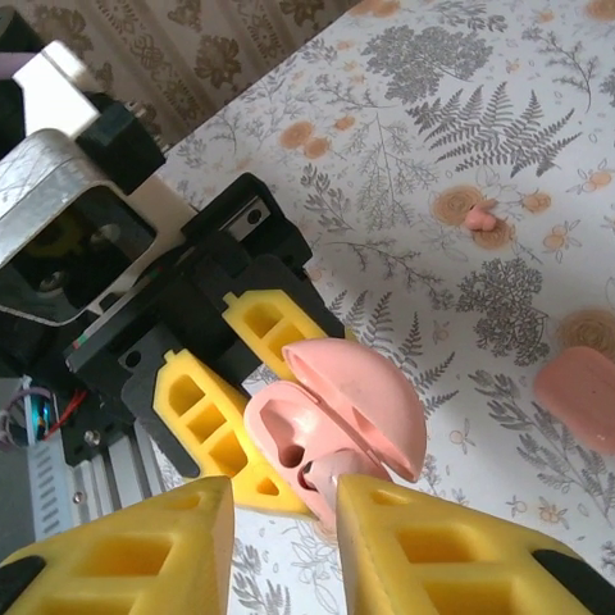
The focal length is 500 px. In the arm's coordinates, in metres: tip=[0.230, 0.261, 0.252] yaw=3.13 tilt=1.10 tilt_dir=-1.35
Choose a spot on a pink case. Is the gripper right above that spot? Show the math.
Pink case: pixel (354, 402)
Spot straight below the gripper: (466, 598)
Error right in the image ≈ 0.011 m (measured in the arm's xy plane; from this camera angle, the point appears left of the landing spot)
Error up in the image ≈ 0.024 m
Image right, in the arm's axes = (cos(yaw), sin(yaw)) = (cos(3.13), sin(3.13)) = (-1.000, 0.012)
Image up, in the arm's axes = (-sin(yaw), cos(yaw)) = (-0.012, -1.000)
Move = error right × image right + error up × image up = 0.011 × (-1.000, 0.012) + 0.024 × (-0.012, -1.000) = (-0.011, -0.024) m
Goal = tip + move = (0.230, 0.261) + (-0.011, -0.024) = (0.219, 0.237) m
Length of the move = √((-0.011)² + (-0.024)²) = 0.026 m
Lined up (within 0.02 m)? 0.026 ≥ 0.02, so no
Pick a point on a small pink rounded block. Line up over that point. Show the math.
Small pink rounded block: pixel (606, 409)
Spot straight below the gripper: (466, 598)
Error right in the image ≈ 0.096 m
Error up in the image ≈ 0.082 m
Image right, in the arm's axes = (cos(yaw), sin(yaw)) = (cos(3.13), sin(3.13)) = (-1.000, 0.012)
Image up, in the arm's axes = (-sin(yaw), cos(yaw)) = (-0.012, -1.000)
Move = error right × image right + error up × image up = 0.096 × (-1.000, 0.012) + 0.082 × (-0.012, -1.000) = (-0.097, -0.081) m
Goal = tip + move = (0.230, 0.261) + (-0.097, -0.081) = (0.133, 0.180) m
Length of the move = √((-0.097)² + (-0.081)²) = 0.126 m
Lined up before moving (within 0.02 m)? 0.126 ≥ 0.02, so no
